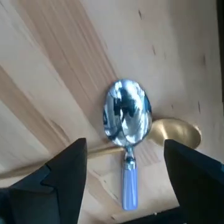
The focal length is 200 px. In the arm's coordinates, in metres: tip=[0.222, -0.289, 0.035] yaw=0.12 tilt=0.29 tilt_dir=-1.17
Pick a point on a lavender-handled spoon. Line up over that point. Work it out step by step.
Lavender-handled spoon: at (126, 121)
Going straight down, the gripper lands at: (123, 107)
Offset right in the picture: about 0.003 m
Offset up in the picture: about -0.011 m
Picture right, in the arm's axes = (cos(yaw), sin(yaw)) = (cos(0.12), sin(0.12)) = (0.993, 0.120)
Picture up, in the arm's axes = (-sin(yaw), cos(yaw)) = (-0.120, 0.993)
Move = offset right * picture right + offset up * picture up = 0.003 * (0.993, 0.120) + (-0.011) * (-0.120, 0.993) = (0.004, -0.011) m
Target = tip + move = (0.222, -0.289) + (0.004, -0.011) = (0.226, -0.300) m
Length of the move = sqrt(0.004^2 + (-0.011)^2) = 0.012 m
Lined up before moving (within 0.02 m)? 0.012 < 0.02, so yes
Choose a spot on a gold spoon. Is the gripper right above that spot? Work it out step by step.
Gold spoon: at (176, 132)
Going straight down, the gripper lands at: (123, 107)
Offset right in the picture: about 0.042 m
Offset up in the picture: about -0.026 m
Picture right, in the arm's axes = (cos(yaw), sin(yaw)) = (cos(0.12), sin(0.12)) = (0.993, 0.120)
Picture up, in the arm's axes = (-sin(yaw), cos(yaw)) = (-0.120, 0.993)
Move = offset right * picture right + offset up * picture up = 0.042 * (0.993, 0.120) + (-0.026) * (-0.120, 0.993) = (0.045, -0.021) m
Target = tip + move = (0.222, -0.289) + (0.045, -0.021) = (0.267, -0.310) m
Length of the move = sqrt(0.045^2 + (-0.021)^2) = 0.050 m
Lined up (within 0.02 m)? 0.050 >= 0.02, so no
